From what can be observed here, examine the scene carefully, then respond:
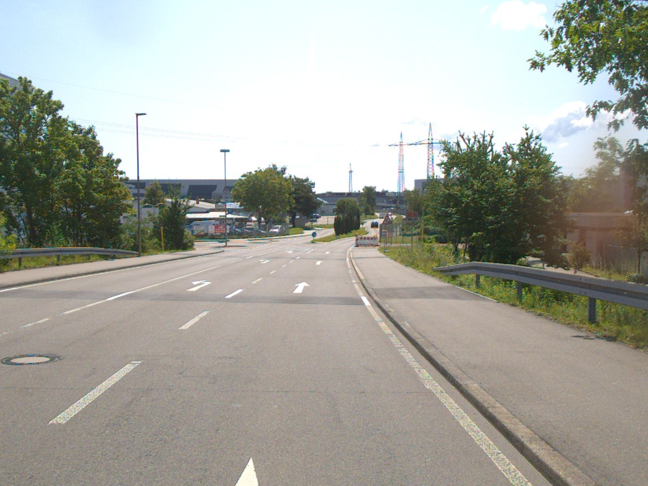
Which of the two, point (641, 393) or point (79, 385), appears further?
point (79, 385)

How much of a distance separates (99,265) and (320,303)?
1743 centimetres

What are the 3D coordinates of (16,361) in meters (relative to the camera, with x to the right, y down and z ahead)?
(-3.68, 1.35, 8.41)

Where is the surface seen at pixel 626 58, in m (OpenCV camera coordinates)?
(5.33, -3.10, 12.78)

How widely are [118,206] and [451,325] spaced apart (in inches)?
1266

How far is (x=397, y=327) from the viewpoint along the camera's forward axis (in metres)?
12.2

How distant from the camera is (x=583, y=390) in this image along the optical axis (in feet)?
21.7

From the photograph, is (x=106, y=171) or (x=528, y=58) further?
(x=106, y=171)

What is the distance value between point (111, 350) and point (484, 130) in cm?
3382

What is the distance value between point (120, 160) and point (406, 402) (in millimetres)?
37582

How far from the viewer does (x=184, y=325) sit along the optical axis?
11892mm

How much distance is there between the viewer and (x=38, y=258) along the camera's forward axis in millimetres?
29837

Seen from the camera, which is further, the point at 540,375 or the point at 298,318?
the point at 298,318

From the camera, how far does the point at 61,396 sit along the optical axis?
6624 mm

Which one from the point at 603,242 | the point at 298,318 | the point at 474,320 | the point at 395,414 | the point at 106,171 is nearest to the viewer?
the point at 395,414

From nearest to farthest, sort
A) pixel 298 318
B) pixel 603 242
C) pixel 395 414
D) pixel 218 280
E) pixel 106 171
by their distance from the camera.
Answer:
pixel 395 414, pixel 298 318, pixel 218 280, pixel 106 171, pixel 603 242

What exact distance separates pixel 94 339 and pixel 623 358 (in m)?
6.99

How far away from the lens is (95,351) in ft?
30.0

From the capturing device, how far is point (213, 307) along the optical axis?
15.0m

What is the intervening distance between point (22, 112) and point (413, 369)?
1194 inches

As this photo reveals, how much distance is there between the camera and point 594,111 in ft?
44.1

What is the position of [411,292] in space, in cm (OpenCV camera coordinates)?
(219, 118, 1800)

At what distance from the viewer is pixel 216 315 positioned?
13684 mm
